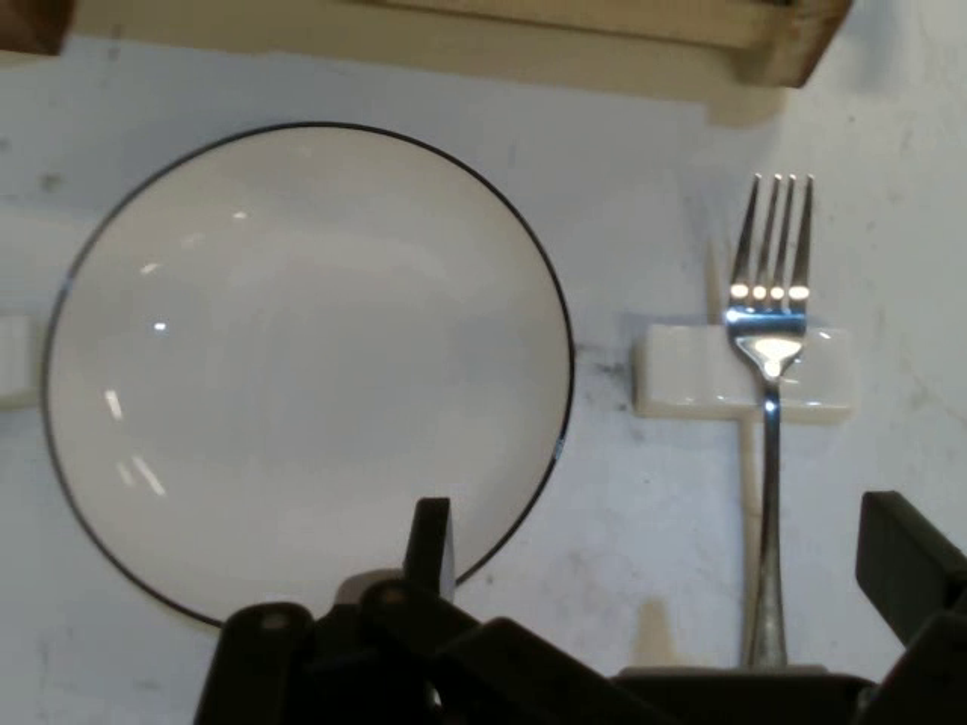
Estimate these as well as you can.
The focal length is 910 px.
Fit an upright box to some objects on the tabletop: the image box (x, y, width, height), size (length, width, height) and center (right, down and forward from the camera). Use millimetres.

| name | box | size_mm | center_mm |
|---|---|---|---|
| white plate | [44, 125, 529, 497] | [176, 166, 32] | [-60, -2, 331] |

